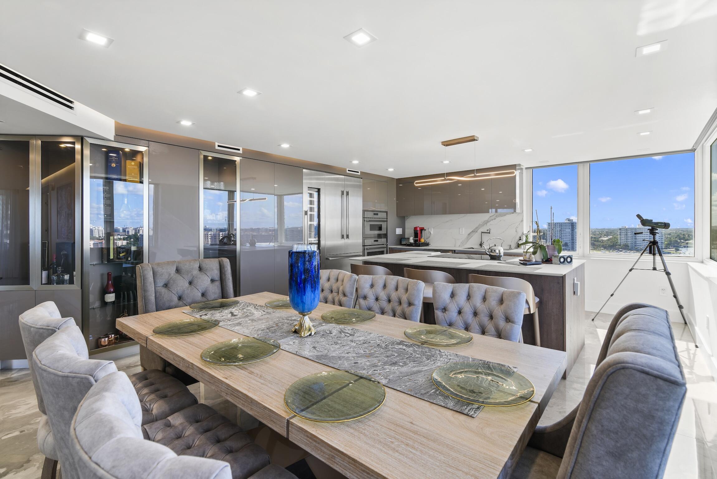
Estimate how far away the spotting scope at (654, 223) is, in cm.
405.3
